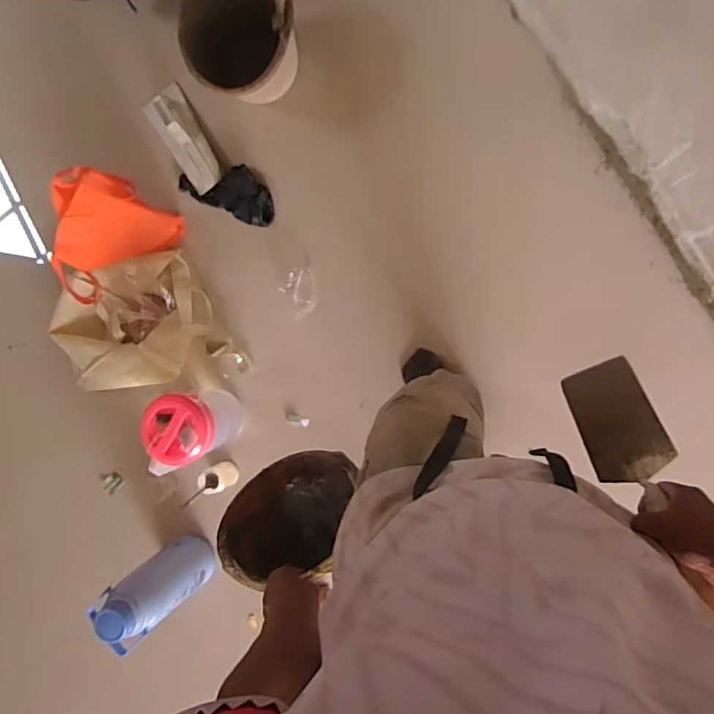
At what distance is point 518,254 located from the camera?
4.475 ft

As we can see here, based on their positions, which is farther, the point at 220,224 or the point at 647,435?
the point at 220,224

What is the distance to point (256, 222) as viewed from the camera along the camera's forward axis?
4.694ft

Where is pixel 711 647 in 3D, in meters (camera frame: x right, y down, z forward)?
(0.197, 0.161, 0.299)

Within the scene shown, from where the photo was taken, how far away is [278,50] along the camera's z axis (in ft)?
4.116

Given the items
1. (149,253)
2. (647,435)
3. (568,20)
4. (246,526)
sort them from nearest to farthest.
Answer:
(647,435)
(246,526)
(568,20)
(149,253)

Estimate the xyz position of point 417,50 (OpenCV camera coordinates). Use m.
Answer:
(0.152, -0.767, 1.402)

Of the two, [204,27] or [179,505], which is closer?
[204,27]

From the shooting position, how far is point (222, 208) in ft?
4.709

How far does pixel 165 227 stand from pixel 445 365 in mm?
785

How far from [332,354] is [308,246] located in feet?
0.914

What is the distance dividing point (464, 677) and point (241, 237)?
1296mm

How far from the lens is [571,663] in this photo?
274 millimetres

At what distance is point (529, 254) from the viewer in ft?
4.450

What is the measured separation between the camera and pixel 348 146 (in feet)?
4.689

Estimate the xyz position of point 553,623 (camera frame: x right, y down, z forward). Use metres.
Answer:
(0.115, 0.156, 0.317)

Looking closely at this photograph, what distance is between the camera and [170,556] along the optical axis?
137.6cm

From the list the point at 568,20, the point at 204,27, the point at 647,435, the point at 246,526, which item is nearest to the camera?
the point at 647,435

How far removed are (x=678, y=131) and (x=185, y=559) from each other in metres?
1.429

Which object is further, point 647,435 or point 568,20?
point 568,20

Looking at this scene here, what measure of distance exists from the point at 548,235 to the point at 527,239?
5.0 centimetres

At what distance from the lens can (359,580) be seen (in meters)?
0.481

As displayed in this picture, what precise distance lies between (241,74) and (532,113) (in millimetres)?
710
